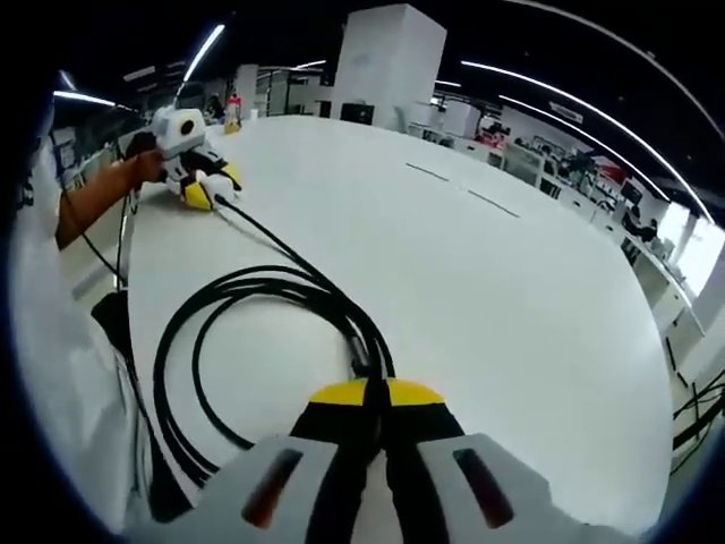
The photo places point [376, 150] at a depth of 0.631 m.
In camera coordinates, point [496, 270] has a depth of 0.250 m.
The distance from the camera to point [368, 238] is 0.251 m.
